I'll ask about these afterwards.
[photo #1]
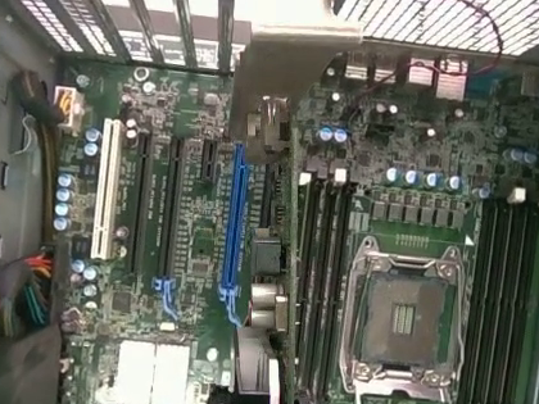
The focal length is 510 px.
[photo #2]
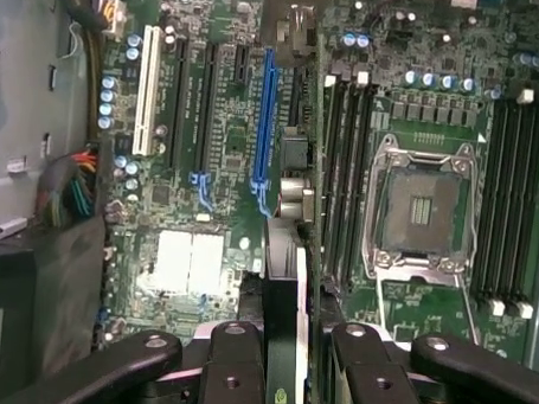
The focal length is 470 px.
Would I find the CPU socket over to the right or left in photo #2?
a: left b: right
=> b
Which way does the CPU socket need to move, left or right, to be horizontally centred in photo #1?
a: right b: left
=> b
